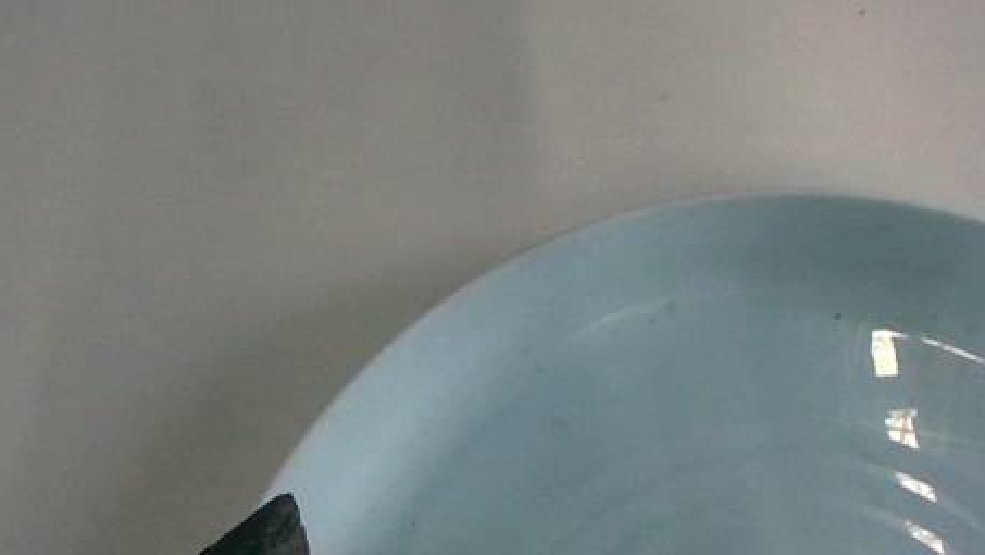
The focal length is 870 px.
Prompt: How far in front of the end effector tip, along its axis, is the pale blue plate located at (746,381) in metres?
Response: 0.054

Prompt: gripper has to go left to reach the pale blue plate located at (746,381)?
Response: Nope

